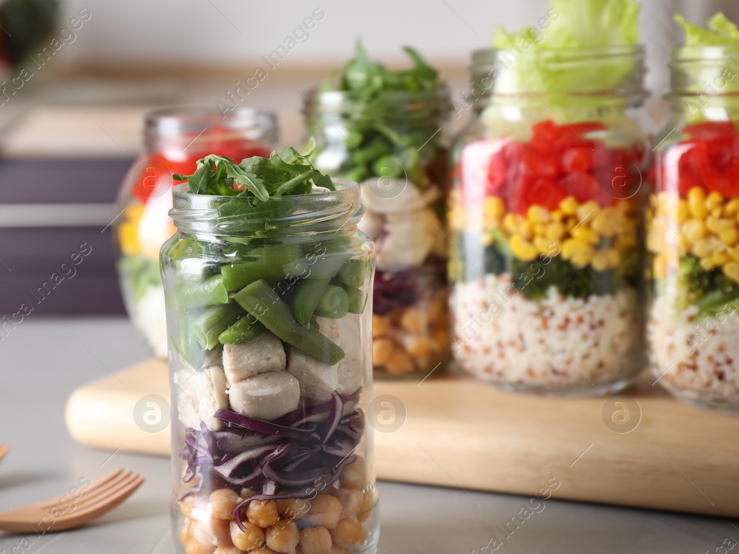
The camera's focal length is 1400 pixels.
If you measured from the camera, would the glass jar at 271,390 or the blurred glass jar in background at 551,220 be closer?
The glass jar is in front.
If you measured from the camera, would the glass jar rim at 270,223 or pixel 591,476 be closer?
The glass jar rim at 270,223 is in front.
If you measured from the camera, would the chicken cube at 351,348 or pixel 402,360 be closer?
The chicken cube at 351,348 is in front.
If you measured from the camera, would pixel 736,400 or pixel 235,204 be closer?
Pixel 235,204 is in front.
